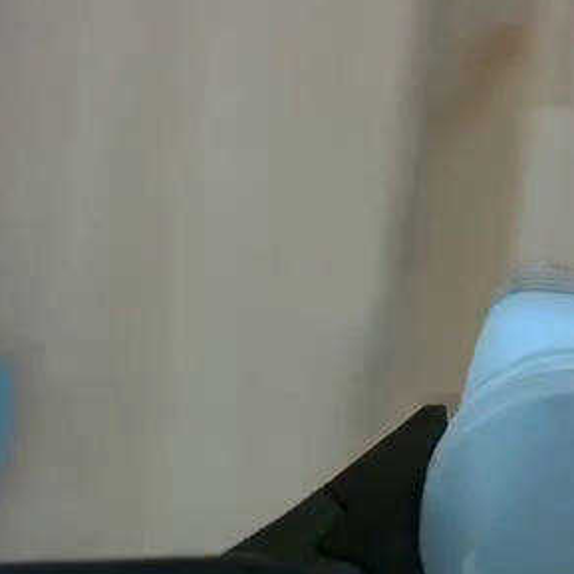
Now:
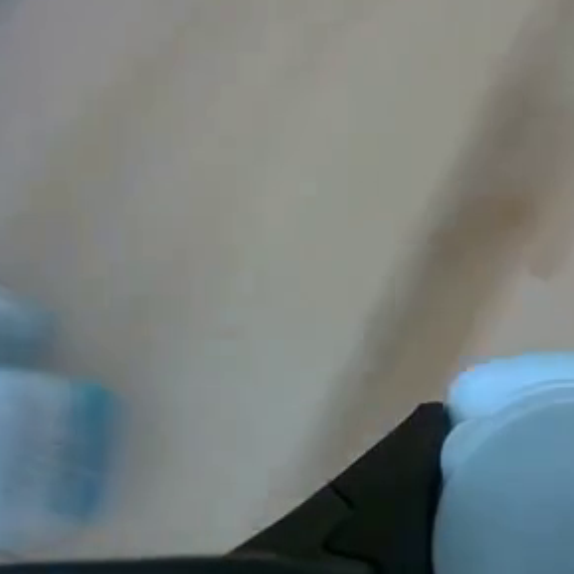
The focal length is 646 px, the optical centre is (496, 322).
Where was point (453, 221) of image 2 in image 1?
[438, 79]
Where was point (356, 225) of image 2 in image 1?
[329, 124]
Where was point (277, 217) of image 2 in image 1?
[238, 148]
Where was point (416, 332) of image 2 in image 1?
[441, 223]
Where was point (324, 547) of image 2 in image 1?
on the gripper
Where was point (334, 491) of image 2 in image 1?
on the gripper
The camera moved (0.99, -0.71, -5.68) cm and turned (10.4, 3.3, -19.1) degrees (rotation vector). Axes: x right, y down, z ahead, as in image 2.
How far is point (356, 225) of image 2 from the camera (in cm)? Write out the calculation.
Match in image 1: (329, 124)
Lens distortion: small
With the camera's turn undone = (329, 124) rotated by (-10.4, -3.3, 19.1) degrees = (351, 195)
Parallax in y = 195 - 225 = -30 px
Pixels from centre = 195 - 322 = -127 px
Depth = (focal length * move down - pixels from centre * move ahead) / parallax = (646 * (-0.71) - (-127) * (-5.68)) / (-30) = (-458.66 - 721.36) / (-30) = -1180.02 / (-30) = 39.3 cm
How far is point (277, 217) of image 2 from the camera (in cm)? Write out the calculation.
Match in image 1: (238, 148)
Lens distortion: small
With the camera's turn undone = (238, 148) rotated by (-10.4, -3.3, 19.1) degrees = (258, 186)
Parallax in y = 186 - 217 = -31 px
Pixels from centre = 186 - 322 = -136 px
Depth = (focal length * move down - pixels from centre * move ahead) / parallax = (646 * (-0.71) - (-136) * (-5.68)) / (-31) = (-458.66 - 772.48) / (-31) = -1231.14 / (-31) = 39.7 cm
